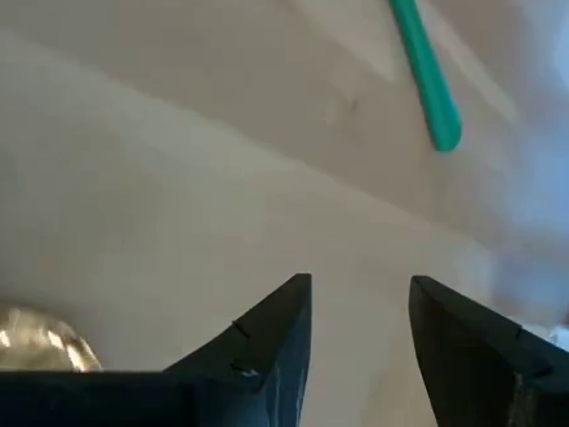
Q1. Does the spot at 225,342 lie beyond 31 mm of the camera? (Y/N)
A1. Y

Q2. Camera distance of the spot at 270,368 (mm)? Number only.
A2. 61

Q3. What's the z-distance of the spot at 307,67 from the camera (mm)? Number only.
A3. 158

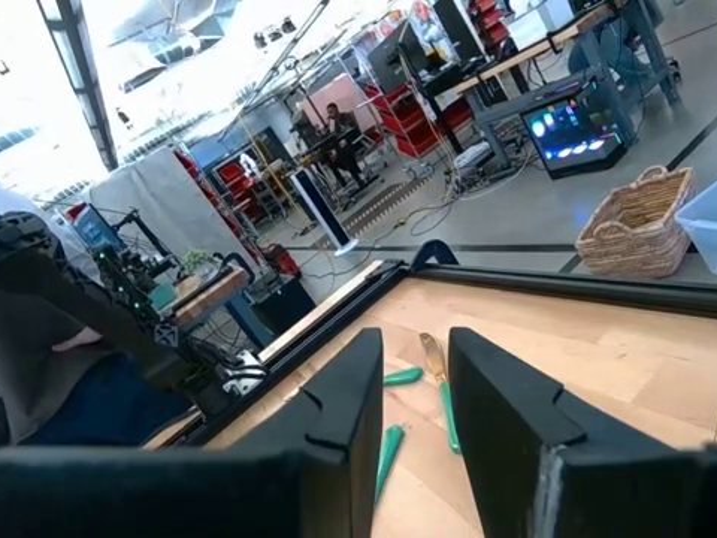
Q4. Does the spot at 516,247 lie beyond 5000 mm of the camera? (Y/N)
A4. N

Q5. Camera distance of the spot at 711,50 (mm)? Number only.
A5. 3678

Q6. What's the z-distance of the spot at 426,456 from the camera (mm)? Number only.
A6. 425

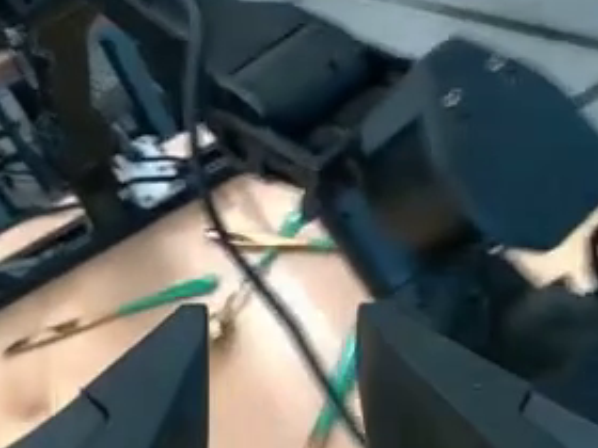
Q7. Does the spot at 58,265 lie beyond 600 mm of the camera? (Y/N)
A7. Y

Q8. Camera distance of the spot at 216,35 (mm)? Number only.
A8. 338

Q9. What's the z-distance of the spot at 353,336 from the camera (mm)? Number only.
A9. 521

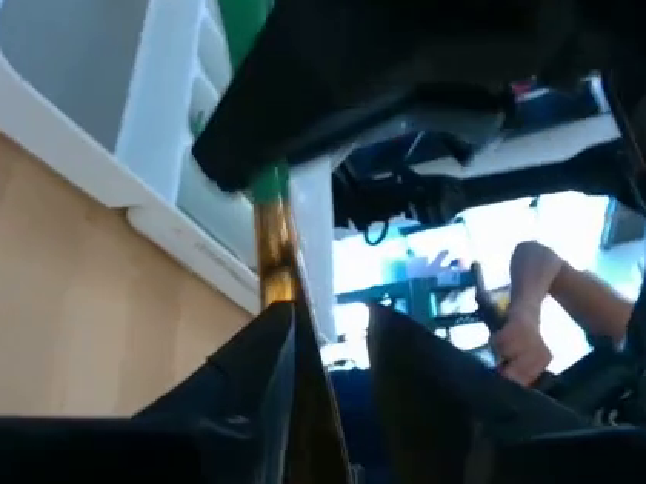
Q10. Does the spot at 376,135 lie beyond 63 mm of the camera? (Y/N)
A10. Y

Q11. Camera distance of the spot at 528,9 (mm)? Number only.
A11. 97

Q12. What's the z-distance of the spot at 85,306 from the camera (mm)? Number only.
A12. 246

